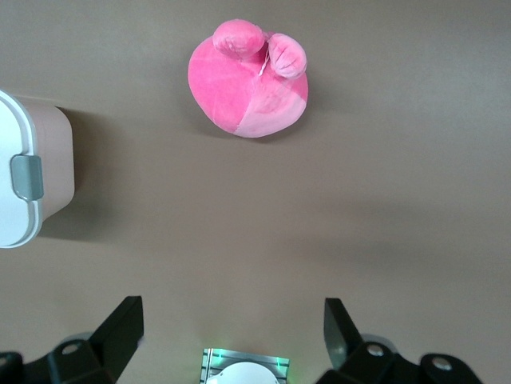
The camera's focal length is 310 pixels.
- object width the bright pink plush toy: 0.18 m.
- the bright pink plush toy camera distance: 0.40 m.
